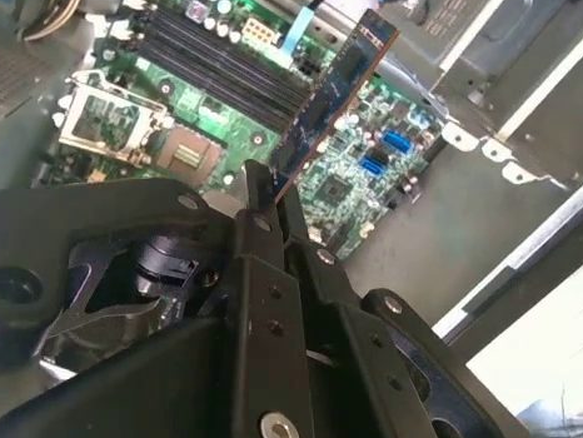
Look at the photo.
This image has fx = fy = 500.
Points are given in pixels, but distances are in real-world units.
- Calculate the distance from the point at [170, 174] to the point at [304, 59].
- Around 13.1cm, point to point.
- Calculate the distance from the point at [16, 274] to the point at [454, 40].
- Around 19.9cm, point to point.
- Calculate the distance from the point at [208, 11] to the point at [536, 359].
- Around 49.0cm, point to point.
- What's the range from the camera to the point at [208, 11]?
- The point at [208, 11] sits about 30.6cm away.
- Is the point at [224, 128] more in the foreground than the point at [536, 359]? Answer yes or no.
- Yes
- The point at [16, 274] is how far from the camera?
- It's 6.9cm away.
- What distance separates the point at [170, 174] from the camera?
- The camera is 36.8cm from the point at [170, 174].
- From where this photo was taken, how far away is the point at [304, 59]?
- That's 32.2cm.
